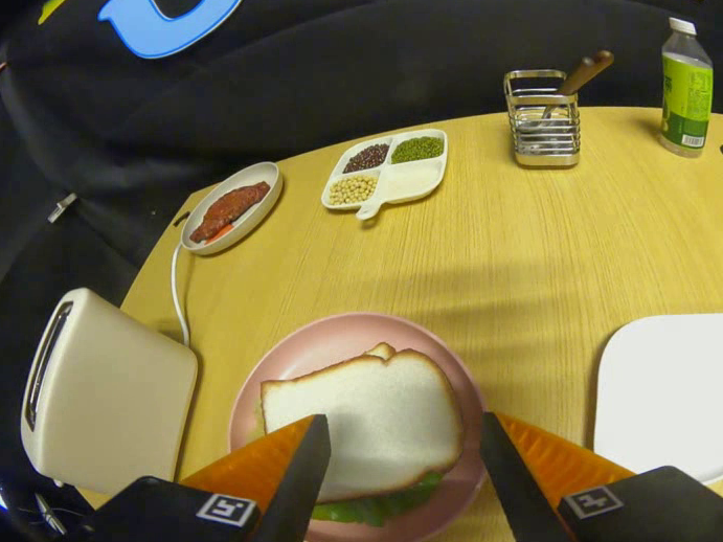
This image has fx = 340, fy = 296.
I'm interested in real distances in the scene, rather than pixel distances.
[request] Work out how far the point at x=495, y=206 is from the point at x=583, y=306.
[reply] Roughly 15.9 cm.
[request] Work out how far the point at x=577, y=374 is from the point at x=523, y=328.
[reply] Roughly 5.9 cm.
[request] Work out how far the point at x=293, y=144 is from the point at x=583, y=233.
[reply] Roughly 57.1 cm.
